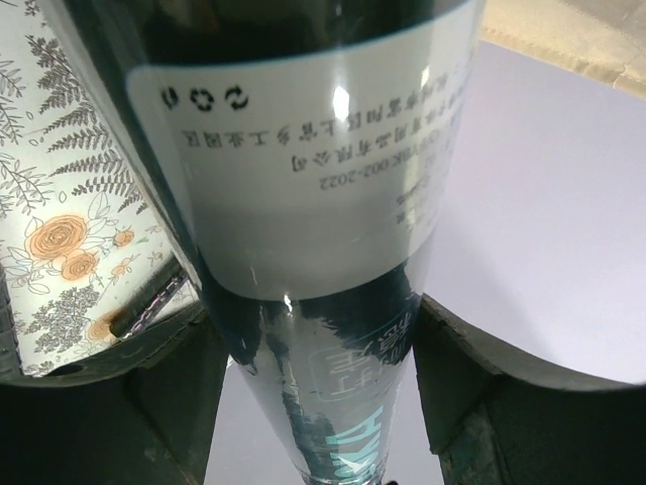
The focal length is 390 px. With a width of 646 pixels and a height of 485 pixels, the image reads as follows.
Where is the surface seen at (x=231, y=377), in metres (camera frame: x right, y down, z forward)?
(-0.212, 0.299, 0.895)

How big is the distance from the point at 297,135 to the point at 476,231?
2.599ft

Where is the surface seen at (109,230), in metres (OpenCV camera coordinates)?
(-0.171, -0.012, 0.310)

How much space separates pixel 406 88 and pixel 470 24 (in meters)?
0.015

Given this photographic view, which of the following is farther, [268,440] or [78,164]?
[268,440]

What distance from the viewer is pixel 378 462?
0.187 meters

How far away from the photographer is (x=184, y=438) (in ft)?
0.307

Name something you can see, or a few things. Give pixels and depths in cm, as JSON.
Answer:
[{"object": "tube", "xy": [304, 202], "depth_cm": 6.9}]

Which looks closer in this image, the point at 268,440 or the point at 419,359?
the point at 419,359

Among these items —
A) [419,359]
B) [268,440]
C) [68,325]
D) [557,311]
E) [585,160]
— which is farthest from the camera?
[268,440]

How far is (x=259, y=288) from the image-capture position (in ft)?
0.276

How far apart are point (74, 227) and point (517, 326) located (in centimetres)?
86.3

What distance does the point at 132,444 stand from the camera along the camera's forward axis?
0.069 metres

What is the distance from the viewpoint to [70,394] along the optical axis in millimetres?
51

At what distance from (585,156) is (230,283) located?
2.139ft

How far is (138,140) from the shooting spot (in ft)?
0.215

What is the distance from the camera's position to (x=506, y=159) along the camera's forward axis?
660mm

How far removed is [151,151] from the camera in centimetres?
6.6
